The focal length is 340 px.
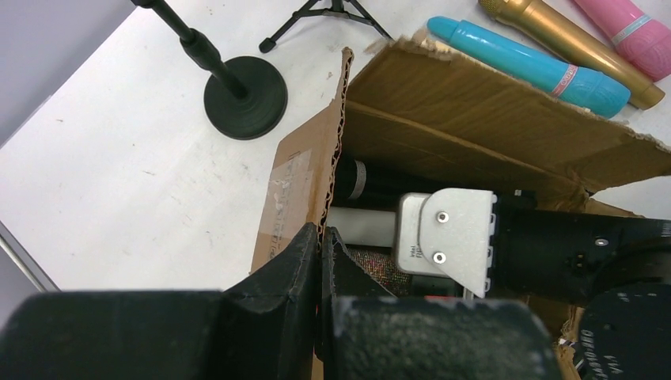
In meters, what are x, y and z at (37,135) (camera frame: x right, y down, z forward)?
(-0.417, -0.082, 0.476)

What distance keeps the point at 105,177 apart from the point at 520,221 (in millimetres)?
494

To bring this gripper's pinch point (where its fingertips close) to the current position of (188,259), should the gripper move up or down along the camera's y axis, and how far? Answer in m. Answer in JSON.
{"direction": "down", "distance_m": 0.066}

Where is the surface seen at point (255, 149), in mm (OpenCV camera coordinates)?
(-100, -58, 444)

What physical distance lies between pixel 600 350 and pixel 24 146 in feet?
2.138

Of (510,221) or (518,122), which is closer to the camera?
(518,122)

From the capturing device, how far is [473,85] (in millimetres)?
162

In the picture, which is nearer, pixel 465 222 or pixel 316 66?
pixel 465 222

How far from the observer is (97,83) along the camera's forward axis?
1.560 feet

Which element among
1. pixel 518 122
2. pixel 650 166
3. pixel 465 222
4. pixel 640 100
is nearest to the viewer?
pixel 465 222

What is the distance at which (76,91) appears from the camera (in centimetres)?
47.7

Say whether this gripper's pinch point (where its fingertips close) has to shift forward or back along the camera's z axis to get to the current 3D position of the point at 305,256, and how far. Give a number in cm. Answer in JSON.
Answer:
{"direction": "back", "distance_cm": 4.5}

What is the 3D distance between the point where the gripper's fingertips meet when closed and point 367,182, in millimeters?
158

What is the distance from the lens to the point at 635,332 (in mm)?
120

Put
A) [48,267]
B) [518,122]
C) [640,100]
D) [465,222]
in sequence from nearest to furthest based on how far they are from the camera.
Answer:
1. [465,222]
2. [518,122]
3. [640,100]
4. [48,267]

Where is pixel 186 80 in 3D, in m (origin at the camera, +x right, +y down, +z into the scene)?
(-0.200, -0.155, 0.463)

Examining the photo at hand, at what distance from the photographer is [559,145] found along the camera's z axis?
0.669 feet

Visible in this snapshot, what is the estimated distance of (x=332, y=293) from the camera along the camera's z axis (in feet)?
0.248

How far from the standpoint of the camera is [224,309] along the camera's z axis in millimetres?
38

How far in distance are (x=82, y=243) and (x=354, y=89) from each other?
0.457m

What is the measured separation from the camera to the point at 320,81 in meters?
0.444

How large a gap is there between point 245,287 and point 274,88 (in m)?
0.393

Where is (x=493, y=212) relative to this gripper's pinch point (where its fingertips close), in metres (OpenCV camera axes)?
(0.083, -0.008, 0.018)

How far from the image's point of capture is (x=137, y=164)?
1.501 feet

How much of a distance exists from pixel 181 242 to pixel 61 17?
1.075 ft

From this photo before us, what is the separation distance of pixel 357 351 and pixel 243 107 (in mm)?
437

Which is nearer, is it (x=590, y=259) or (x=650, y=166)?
(x=590, y=259)
